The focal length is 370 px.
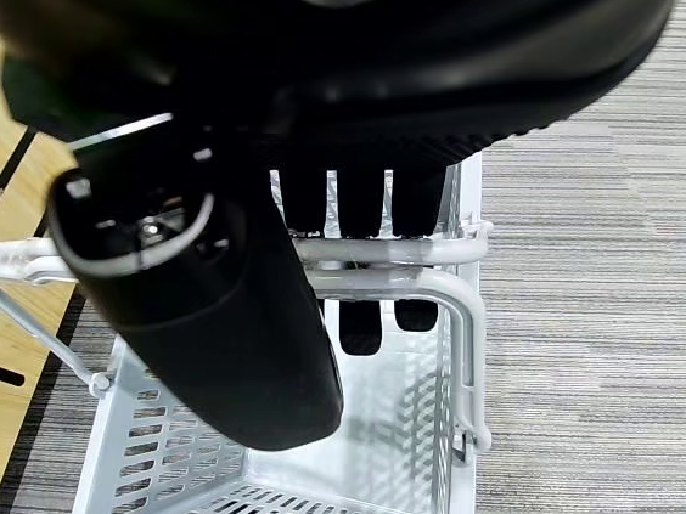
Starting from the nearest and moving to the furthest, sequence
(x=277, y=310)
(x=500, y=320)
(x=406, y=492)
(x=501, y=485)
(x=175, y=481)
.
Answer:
(x=277, y=310), (x=175, y=481), (x=406, y=492), (x=501, y=485), (x=500, y=320)

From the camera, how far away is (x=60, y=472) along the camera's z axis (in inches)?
21.36

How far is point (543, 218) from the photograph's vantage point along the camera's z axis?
0.784 m

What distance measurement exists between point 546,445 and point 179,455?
52.1cm

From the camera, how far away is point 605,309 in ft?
2.158

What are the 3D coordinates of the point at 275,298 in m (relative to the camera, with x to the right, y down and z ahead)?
(-0.012, 0.008, 0.066)

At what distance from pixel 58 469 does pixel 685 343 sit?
3.438ft

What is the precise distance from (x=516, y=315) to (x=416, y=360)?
0.282m

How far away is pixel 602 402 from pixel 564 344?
102 millimetres

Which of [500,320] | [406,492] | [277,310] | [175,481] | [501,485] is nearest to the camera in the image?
[277,310]

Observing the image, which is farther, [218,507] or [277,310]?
[218,507]

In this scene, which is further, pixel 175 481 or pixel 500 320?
pixel 500 320

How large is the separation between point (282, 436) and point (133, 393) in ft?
0.805

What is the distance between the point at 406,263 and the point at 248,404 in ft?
0.175

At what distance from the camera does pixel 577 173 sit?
851mm

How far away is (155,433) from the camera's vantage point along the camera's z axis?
0.295m

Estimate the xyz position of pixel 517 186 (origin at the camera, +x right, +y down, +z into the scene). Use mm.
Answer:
(389, -157, 838)

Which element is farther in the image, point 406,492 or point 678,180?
point 678,180

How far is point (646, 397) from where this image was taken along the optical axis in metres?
0.569

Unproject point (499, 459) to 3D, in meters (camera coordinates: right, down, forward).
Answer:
(0.234, 0.305, 0.533)

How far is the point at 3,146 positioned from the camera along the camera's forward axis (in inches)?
19.51

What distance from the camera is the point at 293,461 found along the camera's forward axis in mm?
418

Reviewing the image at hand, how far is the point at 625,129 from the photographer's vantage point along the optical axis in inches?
36.35
